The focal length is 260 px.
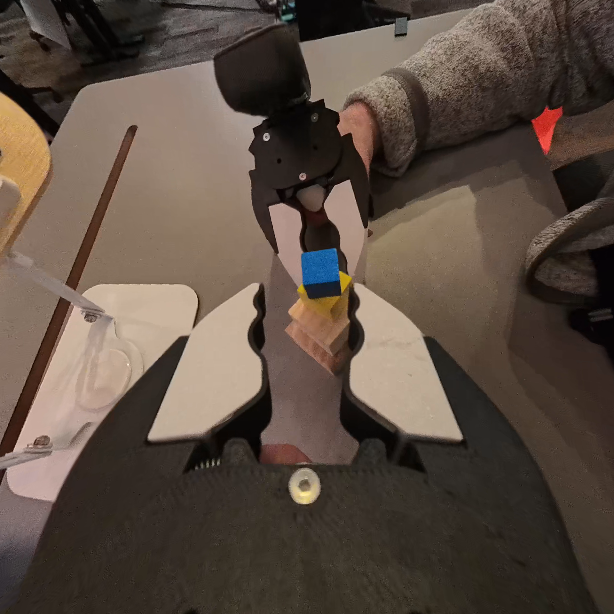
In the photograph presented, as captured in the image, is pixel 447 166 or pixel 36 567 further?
pixel 447 166

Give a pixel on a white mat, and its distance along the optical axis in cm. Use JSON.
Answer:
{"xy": [133, 315], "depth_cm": 30.4}

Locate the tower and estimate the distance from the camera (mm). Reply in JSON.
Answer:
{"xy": [318, 332], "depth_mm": 172}

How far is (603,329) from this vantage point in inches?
8.18

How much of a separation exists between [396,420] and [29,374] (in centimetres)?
42.5

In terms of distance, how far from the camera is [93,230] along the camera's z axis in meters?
0.373

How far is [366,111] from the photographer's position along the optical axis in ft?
0.836

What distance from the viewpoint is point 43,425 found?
27.1 centimetres

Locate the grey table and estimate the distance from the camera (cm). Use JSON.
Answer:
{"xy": [199, 182], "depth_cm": 37.3}

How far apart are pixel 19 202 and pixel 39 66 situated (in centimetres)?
397.3

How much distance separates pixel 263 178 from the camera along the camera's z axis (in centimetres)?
21.3

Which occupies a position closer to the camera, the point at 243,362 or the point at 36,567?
the point at 36,567

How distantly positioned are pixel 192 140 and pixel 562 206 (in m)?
0.497

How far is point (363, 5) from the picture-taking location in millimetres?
1441

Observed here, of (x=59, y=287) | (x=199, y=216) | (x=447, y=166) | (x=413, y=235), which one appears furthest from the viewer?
(x=199, y=216)

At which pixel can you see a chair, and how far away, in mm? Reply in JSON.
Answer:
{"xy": [564, 249], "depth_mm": 205}

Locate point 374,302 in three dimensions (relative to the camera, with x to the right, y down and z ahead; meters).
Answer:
(0.029, -0.002, 0.109)

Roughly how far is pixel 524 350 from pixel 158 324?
370 millimetres

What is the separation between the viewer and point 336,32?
4.677ft

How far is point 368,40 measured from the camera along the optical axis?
0.426 m

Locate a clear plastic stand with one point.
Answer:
[99,372]

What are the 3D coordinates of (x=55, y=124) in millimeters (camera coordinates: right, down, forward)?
(-1748, -1268, 1788)
